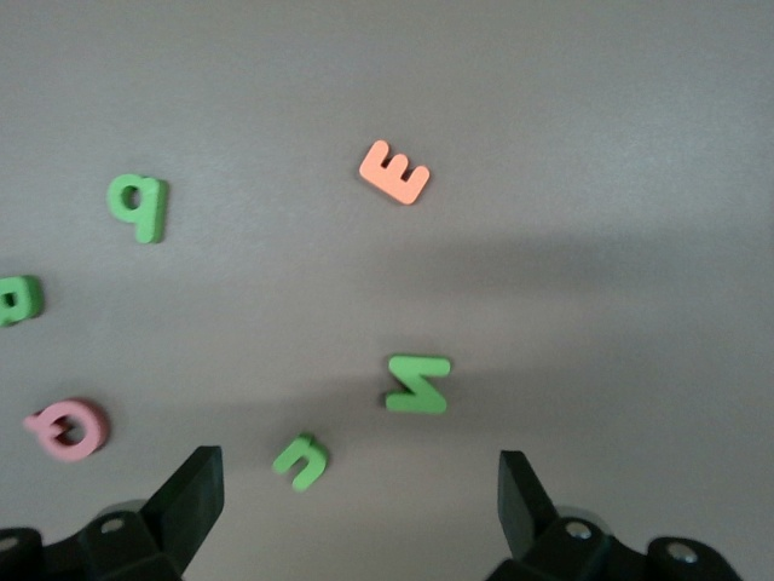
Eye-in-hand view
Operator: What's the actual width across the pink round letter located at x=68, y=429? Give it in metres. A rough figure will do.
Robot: Around 0.03 metres across.
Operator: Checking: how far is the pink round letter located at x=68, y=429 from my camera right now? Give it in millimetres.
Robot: Looks like 250 millimetres.
